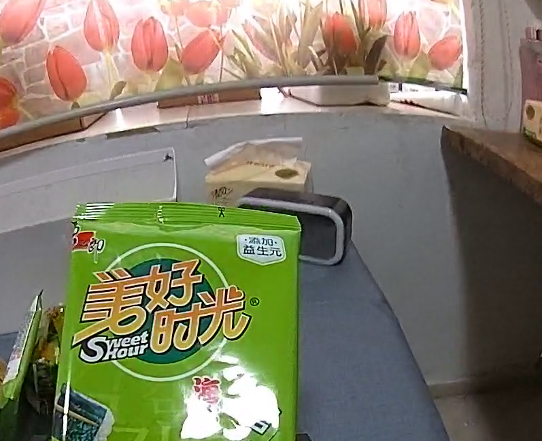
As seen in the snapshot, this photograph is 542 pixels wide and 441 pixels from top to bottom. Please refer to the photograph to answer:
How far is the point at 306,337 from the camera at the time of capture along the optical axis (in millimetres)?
372

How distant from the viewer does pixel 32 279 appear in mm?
363

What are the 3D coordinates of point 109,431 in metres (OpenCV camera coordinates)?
(-0.041, 0.055, 0.093)

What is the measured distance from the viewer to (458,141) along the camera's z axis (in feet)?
2.264

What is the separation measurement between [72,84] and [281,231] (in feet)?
2.088

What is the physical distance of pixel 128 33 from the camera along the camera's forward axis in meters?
0.619

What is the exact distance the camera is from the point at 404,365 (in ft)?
1.109

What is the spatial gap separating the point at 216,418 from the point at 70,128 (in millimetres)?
765

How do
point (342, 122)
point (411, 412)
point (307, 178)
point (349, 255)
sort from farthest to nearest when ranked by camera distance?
point (342, 122) > point (307, 178) > point (349, 255) > point (411, 412)

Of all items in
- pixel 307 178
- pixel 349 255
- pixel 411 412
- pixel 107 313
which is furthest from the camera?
pixel 307 178

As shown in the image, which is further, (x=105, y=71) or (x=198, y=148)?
(x=198, y=148)

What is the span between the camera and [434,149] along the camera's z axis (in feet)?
2.517

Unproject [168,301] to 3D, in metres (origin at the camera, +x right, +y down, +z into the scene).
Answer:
(-0.030, 0.023, 0.117)

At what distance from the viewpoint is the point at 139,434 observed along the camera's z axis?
0.094 meters

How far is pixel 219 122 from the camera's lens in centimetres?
70.8

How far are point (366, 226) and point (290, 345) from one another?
0.719 m

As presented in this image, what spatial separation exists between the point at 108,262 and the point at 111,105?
0.618 meters

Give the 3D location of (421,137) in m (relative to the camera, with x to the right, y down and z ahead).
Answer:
(0.290, -0.169, 0.758)

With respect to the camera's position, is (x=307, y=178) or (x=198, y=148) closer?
(x=307, y=178)

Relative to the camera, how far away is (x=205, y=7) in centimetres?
63.3

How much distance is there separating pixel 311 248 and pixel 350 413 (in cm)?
22.8

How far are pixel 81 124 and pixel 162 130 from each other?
0.179m
